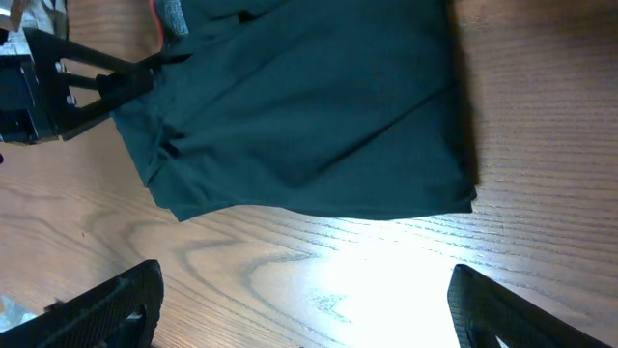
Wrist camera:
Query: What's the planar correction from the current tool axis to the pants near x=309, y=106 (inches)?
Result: right 0.1, up 0.6
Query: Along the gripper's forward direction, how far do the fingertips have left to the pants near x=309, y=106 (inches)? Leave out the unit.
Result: 6.9
